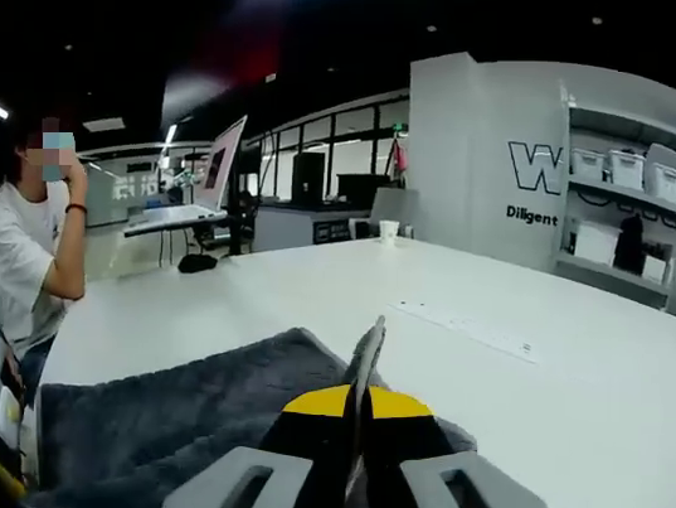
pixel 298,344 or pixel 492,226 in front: pixel 298,344
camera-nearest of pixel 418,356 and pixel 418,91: pixel 418,356
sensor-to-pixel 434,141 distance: 2.41 meters
